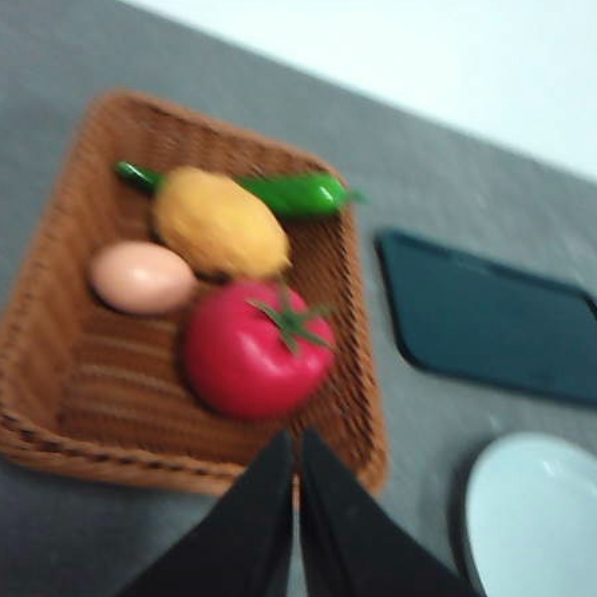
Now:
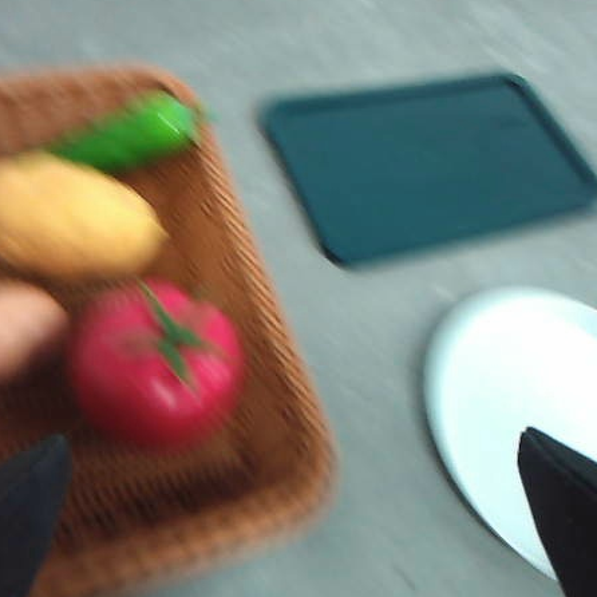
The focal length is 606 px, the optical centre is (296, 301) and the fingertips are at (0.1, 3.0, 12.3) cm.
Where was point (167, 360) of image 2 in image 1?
[282, 334]
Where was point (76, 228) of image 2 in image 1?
[233, 229]
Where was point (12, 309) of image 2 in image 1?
[162, 264]
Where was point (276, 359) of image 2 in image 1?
[356, 379]
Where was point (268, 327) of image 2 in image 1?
[358, 354]
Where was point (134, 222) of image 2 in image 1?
[274, 245]
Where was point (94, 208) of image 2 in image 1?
[252, 221]
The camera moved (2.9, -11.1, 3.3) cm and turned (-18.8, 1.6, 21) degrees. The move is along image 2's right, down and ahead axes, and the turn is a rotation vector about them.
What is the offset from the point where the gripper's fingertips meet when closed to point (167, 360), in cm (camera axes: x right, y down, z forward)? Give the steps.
Same point in image 1: (282, 334)
Lens distortion: small
Corrected for the turn = (282, 334) rotated by (18.8, -1.6, -21) degrees = (240, 142)
Shift in y = 142 - 360 = -218 px
Pixels from centre = 142 - 301 = -159 px
Depth = (focal length * move down - pixels from centre * move ahead) / shift = (606 * (-11.1) - (-159) * 3.3) / (-218) = (-6726.6 - (-524.7)) / (-218) = -6201.9 / (-218) = 28.4 cm
Right of the camera = (x - centre x) * depth / focal length = (167 - 296) * 28.4 / 606 = -6.0 cm
Down from the camera = (y - centre y) * depth / focal length = (360 - 301) * 28.4 / 606 = 2.8 cm
Offset = (right, down, depth) - fingertips = (-6.0, 2.8, 28.4) - (0.1, 3.0, 12.3) = (-6.1, -0.2, 16.1) cm
Would the fingertips close on that exact spot? no
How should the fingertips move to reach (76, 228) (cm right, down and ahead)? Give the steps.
Same point in image 1: (233, 229)
Lens distortion: small
Corrected for the turn = (233, 229) rotated by (18.8, -1.6, -21) degrees = (147, 50)
Shift in y = 50 - 228 = -178 px
Pixels from centre = 50 - 301 = -251 px
Depth = (focal length * move down - pixels from centre * move ahead) / shift = (606 * (-11.1) - (-251) * 3.3) / (-178) = (-6726.6 - (-828.3)) / (-178) = -5898.3 / (-178) = 33.1 cm
Right of the camera = (x - centre x) * depth / focal length = (76 - 296) * 33.1 / 606 = -12.0 cm
Down from the camera = (y - centre y) * depth / focal length = (228 - 301) * 33.1 / 606 = -4.0 cm
Offset = (right, down, depth) - fingertips = (-12.0, -4.0, 33.1) - (0.1, 3.0, 12.3) = (-12.1, -7.0, 20.8) cm
Would the fingertips close on that exact spot? no
